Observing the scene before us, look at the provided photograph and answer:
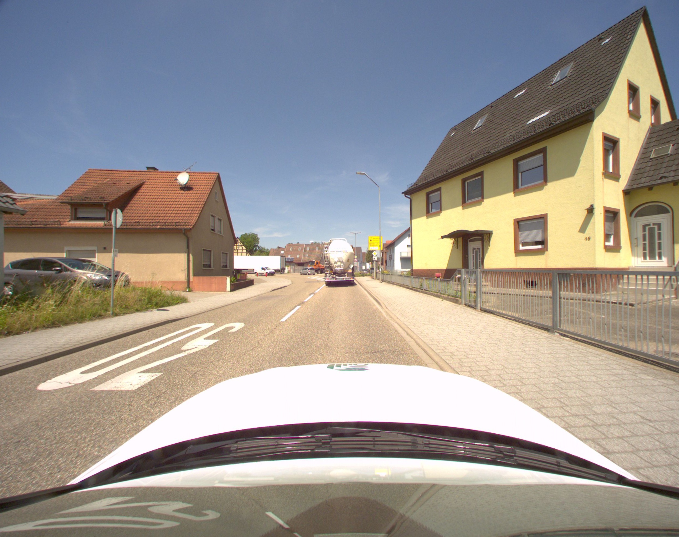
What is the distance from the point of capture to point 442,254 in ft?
53.0

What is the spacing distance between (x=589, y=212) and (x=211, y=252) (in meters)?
21.7

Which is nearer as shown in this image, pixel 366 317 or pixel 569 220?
pixel 366 317

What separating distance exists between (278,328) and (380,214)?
17078 millimetres

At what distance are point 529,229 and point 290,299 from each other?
466 inches

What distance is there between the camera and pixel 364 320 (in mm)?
7277

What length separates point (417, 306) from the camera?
8917mm

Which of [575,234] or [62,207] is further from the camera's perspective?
[62,207]

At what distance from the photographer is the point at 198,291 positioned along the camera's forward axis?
16.2 metres

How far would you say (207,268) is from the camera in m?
18.3

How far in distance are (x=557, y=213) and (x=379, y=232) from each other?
1262 cm

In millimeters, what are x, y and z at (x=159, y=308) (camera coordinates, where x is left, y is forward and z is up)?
(7003, 9606, -1552)

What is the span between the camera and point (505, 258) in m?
12.5

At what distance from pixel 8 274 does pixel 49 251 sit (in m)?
12.6

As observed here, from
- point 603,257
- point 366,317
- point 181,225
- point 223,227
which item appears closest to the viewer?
point 366,317

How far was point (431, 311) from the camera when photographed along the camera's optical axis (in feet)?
26.1

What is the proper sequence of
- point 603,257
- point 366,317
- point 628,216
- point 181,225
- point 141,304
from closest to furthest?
point 366,317 → point 141,304 → point 603,257 → point 628,216 → point 181,225

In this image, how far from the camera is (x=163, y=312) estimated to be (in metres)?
8.82

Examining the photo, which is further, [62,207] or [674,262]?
[62,207]

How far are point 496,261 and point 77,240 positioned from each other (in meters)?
24.3

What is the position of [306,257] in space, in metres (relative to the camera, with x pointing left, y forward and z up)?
(10.61, 71.47, 2.60)

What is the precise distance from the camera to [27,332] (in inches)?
226

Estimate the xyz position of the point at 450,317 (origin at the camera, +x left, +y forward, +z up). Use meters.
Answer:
(-2.92, 6.98, -1.37)
